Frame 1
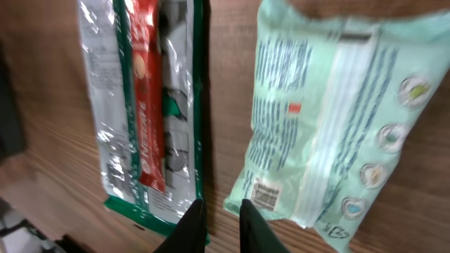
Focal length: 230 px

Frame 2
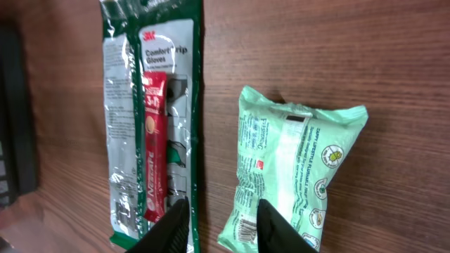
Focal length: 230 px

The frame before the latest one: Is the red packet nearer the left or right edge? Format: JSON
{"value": "left"}
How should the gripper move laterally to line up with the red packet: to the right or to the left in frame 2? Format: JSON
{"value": "left"}
